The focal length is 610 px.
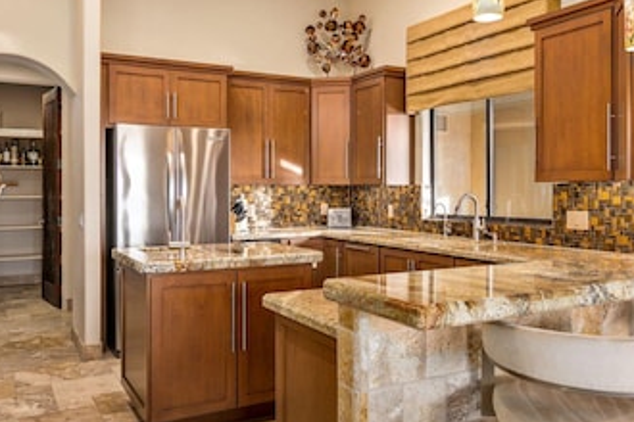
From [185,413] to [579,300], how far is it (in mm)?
2348

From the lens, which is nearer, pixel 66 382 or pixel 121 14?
pixel 66 382

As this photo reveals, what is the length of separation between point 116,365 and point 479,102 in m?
3.45

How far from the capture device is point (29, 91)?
855 centimetres

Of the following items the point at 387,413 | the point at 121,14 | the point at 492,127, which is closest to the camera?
the point at 387,413

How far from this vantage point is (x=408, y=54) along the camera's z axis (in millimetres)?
5447

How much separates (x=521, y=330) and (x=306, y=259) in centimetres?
215

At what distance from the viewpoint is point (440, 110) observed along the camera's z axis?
5292 mm

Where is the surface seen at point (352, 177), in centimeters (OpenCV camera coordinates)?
(35, -33, 592)

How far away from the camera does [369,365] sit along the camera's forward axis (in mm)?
1687

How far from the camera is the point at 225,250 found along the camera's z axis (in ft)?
12.3

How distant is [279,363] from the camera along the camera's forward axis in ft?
7.76

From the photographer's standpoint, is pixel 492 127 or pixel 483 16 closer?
pixel 483 16

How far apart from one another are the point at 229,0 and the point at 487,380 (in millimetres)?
5134

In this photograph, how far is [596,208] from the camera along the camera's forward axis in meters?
3.81

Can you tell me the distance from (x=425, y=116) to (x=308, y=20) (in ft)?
6.02

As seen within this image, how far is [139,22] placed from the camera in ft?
18.6

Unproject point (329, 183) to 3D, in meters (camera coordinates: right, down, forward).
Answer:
(0.13, -0.28, 6.01)

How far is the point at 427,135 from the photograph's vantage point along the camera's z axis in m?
5.50

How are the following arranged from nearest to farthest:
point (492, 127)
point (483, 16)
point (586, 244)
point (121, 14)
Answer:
point (483, 16)
point (586, 244)
point (492, 127)
point (121, 14)

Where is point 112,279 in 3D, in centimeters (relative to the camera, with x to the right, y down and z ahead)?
(-163, 54, 509)

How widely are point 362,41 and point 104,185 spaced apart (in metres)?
2.99
